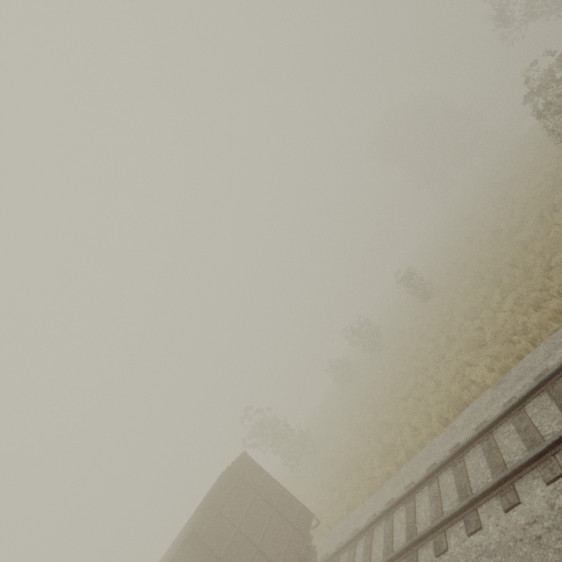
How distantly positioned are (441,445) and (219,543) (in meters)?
7.85

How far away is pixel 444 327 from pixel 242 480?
12.7 meters

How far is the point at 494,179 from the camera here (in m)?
27.7

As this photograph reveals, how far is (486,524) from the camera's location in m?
5.89

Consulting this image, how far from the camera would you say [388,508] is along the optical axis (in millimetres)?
8867

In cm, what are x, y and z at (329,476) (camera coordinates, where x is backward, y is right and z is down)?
(-1714, 297, 1192)

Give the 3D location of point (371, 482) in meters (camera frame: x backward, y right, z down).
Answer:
(-11.54, 3.73, 8.28)

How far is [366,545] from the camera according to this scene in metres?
8.95

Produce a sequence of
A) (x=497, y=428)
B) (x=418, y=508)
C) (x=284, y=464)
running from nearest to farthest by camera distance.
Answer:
(x=497, y=428), (x=418, y=508), (x=284, y=464)

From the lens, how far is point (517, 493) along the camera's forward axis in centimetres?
571

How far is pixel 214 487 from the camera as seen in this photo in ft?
33.8

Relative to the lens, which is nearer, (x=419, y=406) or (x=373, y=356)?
(x=419, y=406)

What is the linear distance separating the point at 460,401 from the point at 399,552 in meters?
5.30

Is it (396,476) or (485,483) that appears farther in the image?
(396,476)

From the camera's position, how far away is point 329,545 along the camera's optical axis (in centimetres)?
1151

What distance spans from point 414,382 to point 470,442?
25.2 ft

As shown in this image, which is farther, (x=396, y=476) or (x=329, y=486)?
(x=329, y=486)

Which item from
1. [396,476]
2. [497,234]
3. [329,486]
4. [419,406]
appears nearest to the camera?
[396,476]

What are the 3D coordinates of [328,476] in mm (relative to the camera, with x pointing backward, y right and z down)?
(-17125, 2917, 11907)

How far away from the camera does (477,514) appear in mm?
6168
